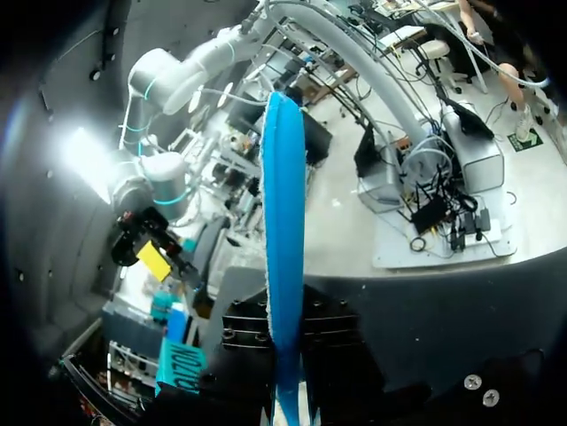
distance camera to pixel (x=293, y=71) (mm) ... 3213
range pixel (x=423, y=130) to pixel (x=423, y=177) (mm) ... 244
pixel (x=394, y=142) camera depth (mm) ... 862
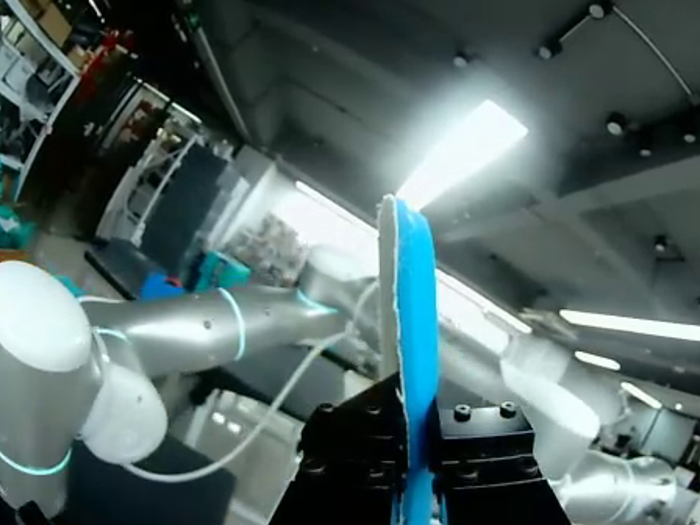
distance camera to pixel (x=636, y=432) (mm) ... 4187
range pixel (x=253, y=122) to pixel (x=214, y=275) (mm) ... 3978
pixel (x=214, y=275) camera depth (mm) ... 2156
